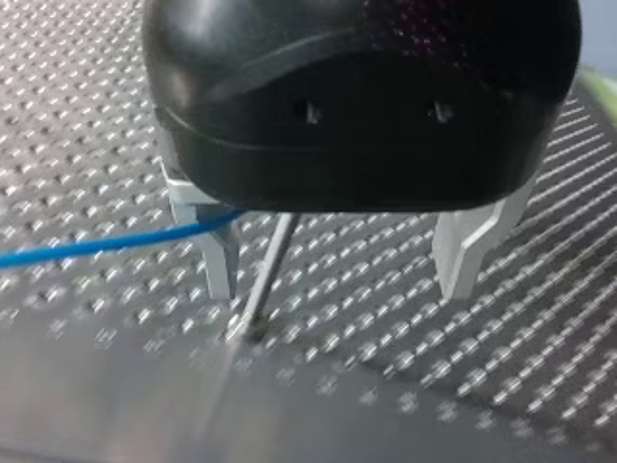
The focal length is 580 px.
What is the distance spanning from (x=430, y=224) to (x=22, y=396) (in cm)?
26.9

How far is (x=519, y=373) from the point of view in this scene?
31.4cm

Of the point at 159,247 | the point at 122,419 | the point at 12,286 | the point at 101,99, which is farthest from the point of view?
the point at 101,99

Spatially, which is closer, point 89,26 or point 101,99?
point 101,99

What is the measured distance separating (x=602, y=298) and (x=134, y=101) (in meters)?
0.339

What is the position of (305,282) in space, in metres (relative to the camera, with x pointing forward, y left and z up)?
(0.312, 0.002, -0.027)

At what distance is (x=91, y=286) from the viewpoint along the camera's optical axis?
263 millimetres

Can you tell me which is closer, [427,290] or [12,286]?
[12,286]

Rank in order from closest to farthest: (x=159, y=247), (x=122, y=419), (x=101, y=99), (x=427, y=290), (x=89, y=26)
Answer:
(x=122, y=419) → (x=159, y=247) → (x=427, y=290) → (x=101, y=99) → (x=89, y=26)

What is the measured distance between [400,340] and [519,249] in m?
0.151

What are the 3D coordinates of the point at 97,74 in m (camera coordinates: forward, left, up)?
(0.404, 0.146, 0.108)

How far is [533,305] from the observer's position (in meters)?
0.363

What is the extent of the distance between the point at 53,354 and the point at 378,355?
14.9 centimetres

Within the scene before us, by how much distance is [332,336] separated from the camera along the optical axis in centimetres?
28.9

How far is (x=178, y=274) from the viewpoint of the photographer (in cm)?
28.7

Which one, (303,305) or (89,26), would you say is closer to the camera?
(303,305)

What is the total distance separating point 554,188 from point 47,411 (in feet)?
1.416

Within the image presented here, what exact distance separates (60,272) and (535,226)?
33.2 cm

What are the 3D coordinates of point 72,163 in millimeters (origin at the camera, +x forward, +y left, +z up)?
(328, 133, 39)

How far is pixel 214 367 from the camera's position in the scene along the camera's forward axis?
0.827ft

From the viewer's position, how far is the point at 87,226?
29.0 cm

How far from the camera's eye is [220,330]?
0.268 meters

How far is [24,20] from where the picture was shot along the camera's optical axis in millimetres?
428
